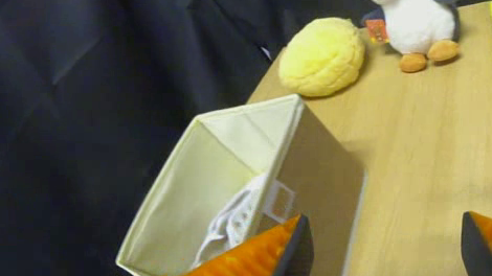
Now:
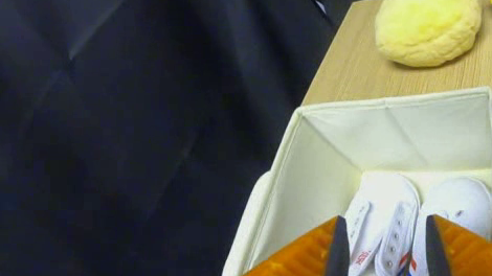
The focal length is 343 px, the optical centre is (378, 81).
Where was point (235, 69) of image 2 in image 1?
[189, 103]
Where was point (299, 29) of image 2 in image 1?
[246, 72]
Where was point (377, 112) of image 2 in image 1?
[241, 117]
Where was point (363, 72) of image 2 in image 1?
hidden
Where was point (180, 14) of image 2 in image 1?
[144, 53]
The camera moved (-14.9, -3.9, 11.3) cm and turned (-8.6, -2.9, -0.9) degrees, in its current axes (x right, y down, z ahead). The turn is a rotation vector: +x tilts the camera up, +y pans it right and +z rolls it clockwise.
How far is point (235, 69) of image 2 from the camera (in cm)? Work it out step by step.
Same point in image 1: (189, 103)
Lens distortion: too large to triangulate
Estimated depth ≈ 85.6 cm
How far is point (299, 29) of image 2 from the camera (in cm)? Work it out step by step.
Same point in image 1: (246, 72)
Lens distortion: too large to triangulate
Estimated depth ≈ 93.3 cm
